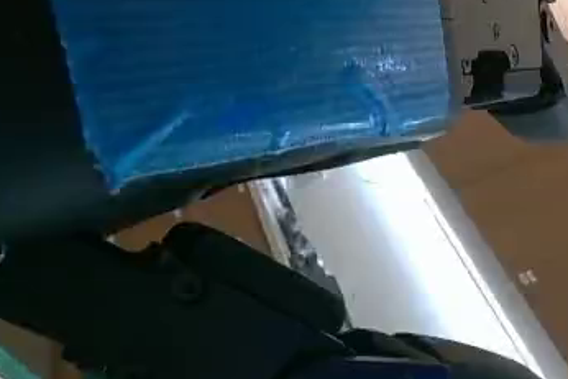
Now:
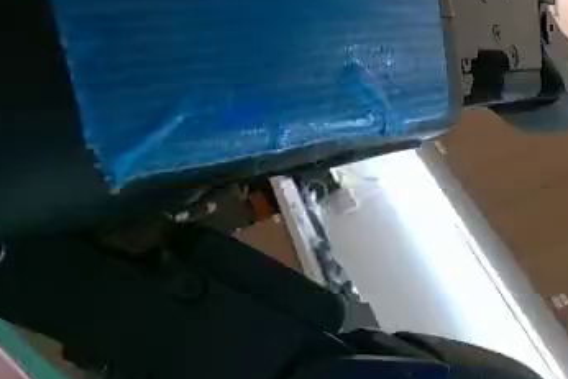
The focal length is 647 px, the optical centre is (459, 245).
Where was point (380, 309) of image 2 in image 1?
[345, 283]
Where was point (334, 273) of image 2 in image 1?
[299, 245]
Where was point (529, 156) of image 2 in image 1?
[499, 132]
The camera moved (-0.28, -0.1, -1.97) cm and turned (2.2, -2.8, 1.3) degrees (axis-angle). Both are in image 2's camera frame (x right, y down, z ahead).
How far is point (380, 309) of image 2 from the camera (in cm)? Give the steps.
Same point in image 1: (345, 283)
Lens distortion: small
Without the rotation = (345, 283) rotated by (-2.2, 2.8, -1.3) degrees = (378, 310)
Disparity in x = 378 − 380 = -2 px, too small to triangulate
Estimated depth ≈ 261.3 cm
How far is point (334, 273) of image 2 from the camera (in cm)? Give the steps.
Same point in image 1: (299, 245)
Lens distortion: small
Without the rotation = (299, 245) rotated by (-2.2, 2.8, -1.3) degrees = (332, 273)
Disparity in x = 332 − 334 = -2 px, too small to triangulate
Estimated depth ≈ 277.1 cm
